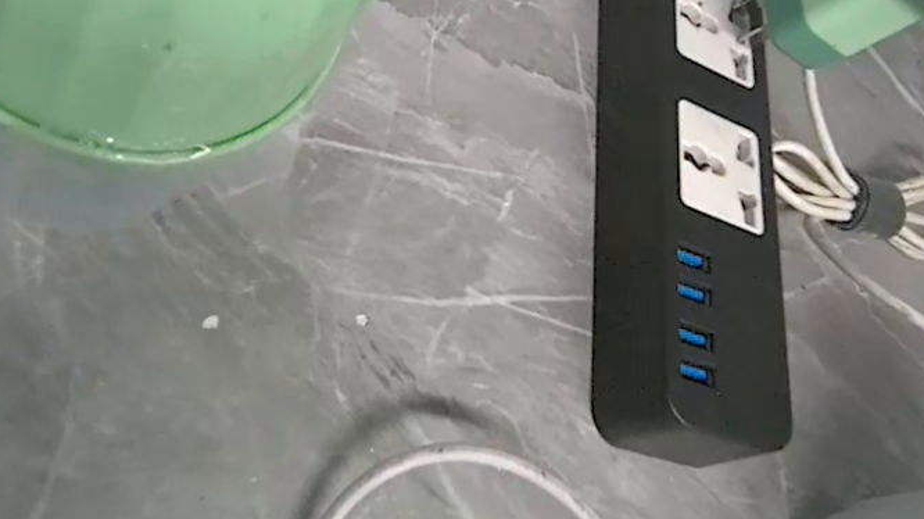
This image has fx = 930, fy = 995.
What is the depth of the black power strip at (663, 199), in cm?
29.8
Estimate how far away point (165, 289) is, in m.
0.216
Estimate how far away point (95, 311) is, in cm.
20.7
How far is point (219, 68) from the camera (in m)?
0.141
